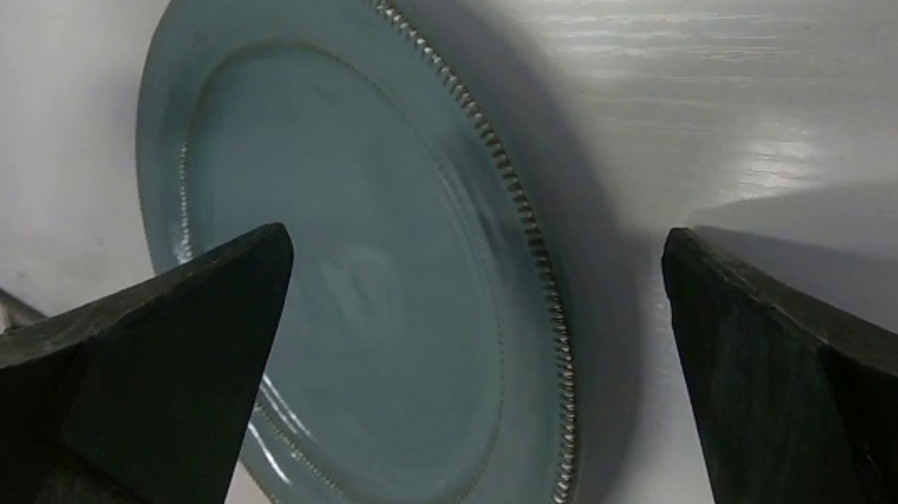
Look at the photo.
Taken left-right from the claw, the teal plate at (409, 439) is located 24 mm left.
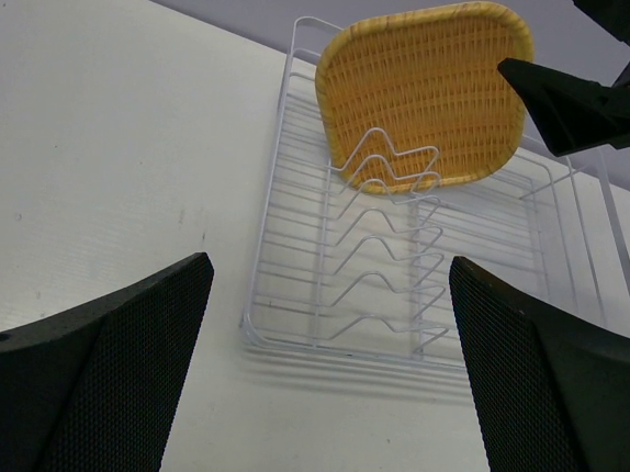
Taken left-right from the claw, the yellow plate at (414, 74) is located 68 mm right.
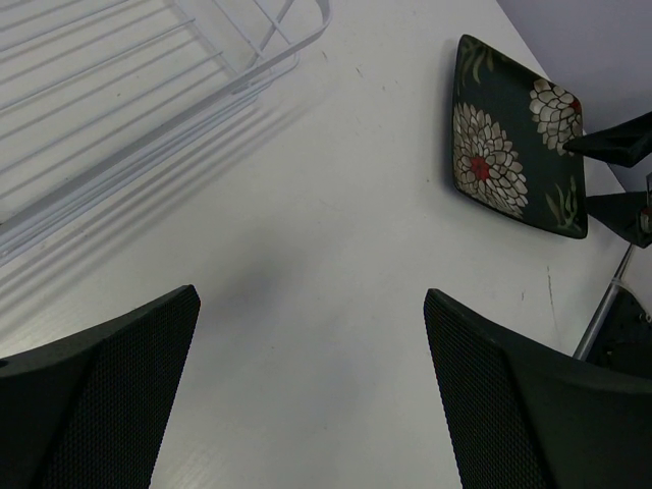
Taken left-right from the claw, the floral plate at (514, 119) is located 214 mm right.
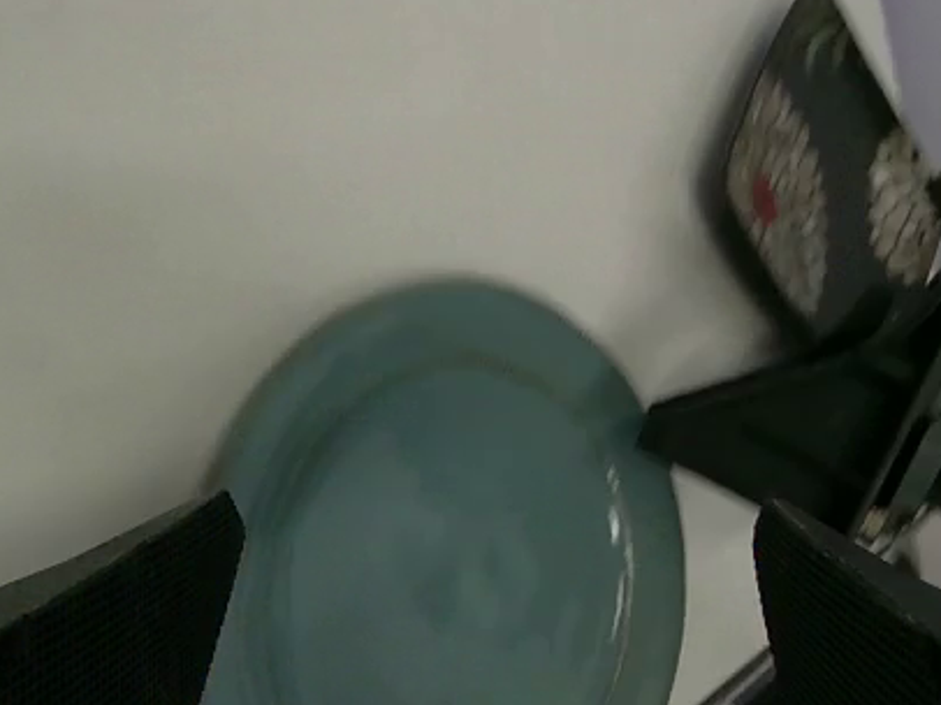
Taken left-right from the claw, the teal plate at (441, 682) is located 25 mm left.
